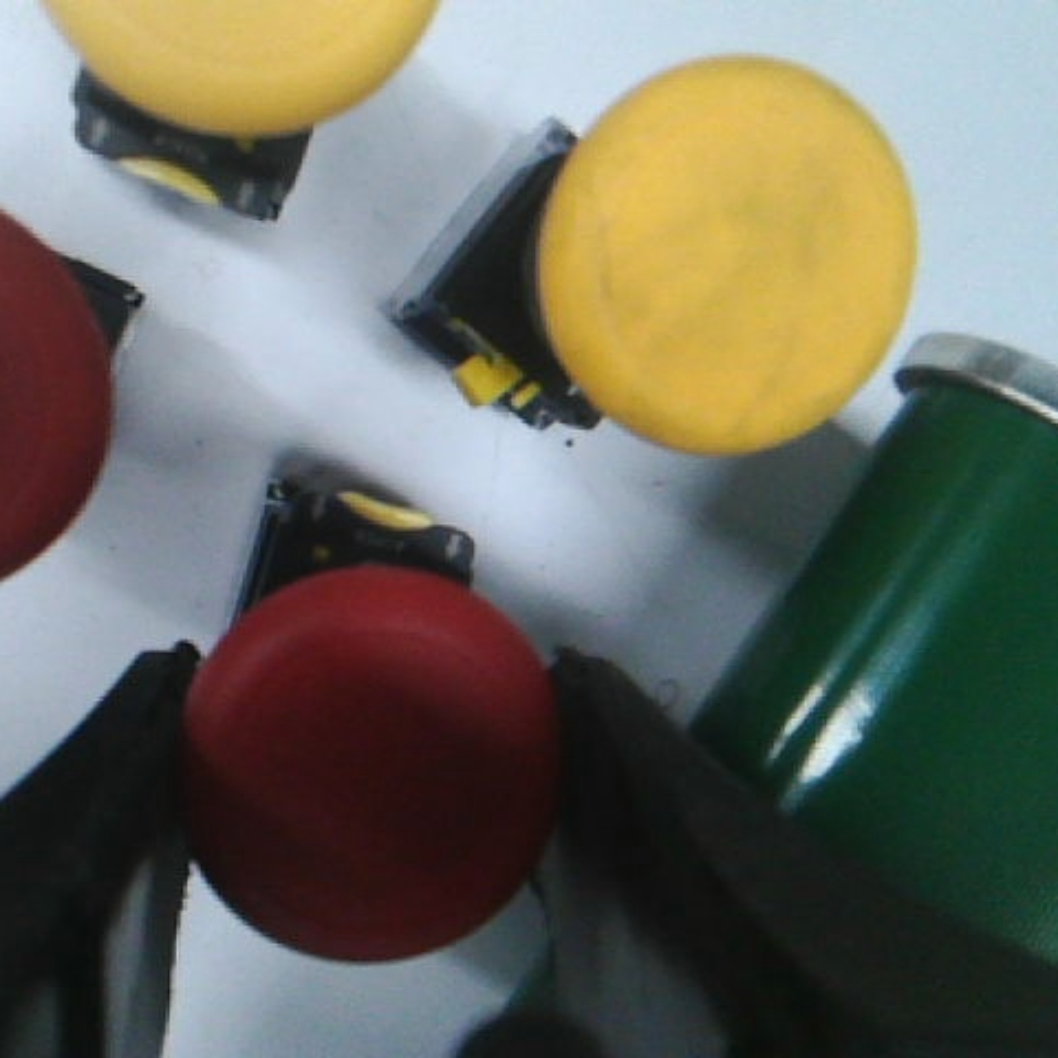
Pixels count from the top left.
Prompt: How wide is the yellow button at <728, 230> where the fingers would close on it? Reply in plain English.
Response: It measures about 0.037 m.

